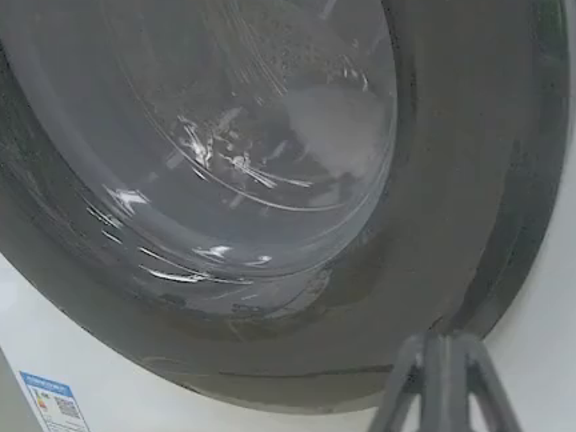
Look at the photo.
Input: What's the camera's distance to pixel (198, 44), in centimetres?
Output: Approximately 47.7 cm.
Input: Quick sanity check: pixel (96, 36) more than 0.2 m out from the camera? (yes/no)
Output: Yes
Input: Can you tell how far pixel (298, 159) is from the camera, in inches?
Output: It's roughly 18.6 in from the lens.
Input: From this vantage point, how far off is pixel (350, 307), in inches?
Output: 16.1 in, roughly.
